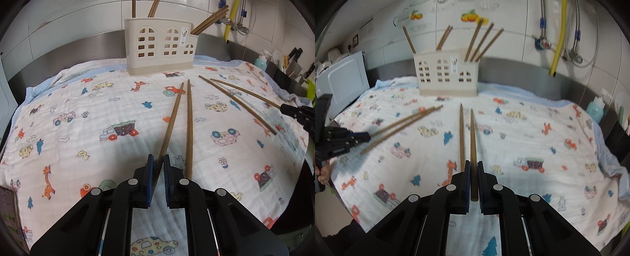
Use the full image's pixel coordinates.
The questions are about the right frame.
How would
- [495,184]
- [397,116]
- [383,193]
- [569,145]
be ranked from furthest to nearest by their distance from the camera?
[397,116], [569,145], [383,193], [495,184]

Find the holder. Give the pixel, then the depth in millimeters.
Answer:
(447, 76), 309 millimeters

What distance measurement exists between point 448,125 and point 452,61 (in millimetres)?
177

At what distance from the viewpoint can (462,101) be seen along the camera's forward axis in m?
0.33

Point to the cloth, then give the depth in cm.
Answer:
(531, 138), 23.1 cm

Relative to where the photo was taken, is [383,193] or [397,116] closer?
[383,193]

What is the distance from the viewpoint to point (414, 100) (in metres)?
0.34

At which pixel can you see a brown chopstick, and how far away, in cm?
(472, 138), 19.3 cm

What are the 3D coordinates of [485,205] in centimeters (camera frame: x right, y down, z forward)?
(0.8, 4.2, 6.2)

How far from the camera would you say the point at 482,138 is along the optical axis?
8.95 inches

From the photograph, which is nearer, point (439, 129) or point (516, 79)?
point (439, 129)

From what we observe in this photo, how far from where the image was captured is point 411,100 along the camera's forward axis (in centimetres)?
33.7

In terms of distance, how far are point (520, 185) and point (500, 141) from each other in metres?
0.09

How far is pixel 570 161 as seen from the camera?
18.4cm

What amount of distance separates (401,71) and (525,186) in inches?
24.15

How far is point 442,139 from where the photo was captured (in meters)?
0.22

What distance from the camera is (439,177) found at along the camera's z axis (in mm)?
166

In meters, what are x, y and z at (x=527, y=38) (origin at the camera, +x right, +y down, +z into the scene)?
(0.193, -0.332, 0.291)

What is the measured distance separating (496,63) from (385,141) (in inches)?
16.02

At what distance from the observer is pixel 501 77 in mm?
396
